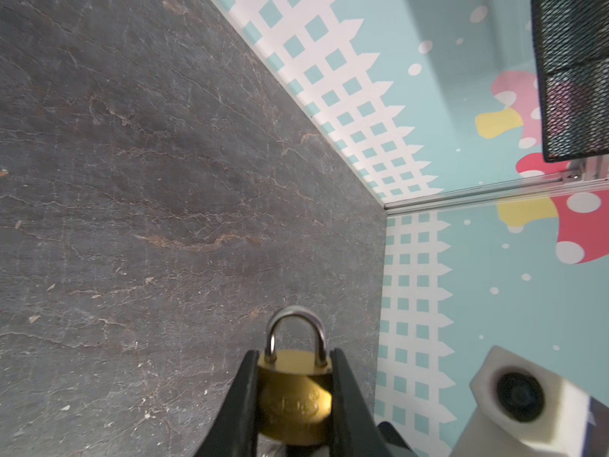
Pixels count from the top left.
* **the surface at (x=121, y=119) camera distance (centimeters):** 25.8
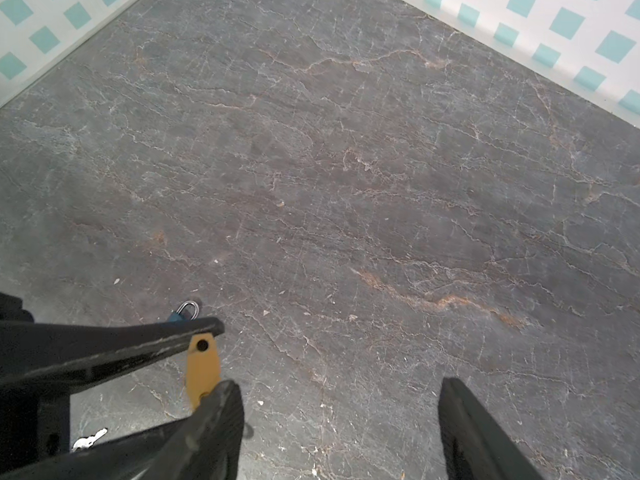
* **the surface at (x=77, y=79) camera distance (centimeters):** 48.1
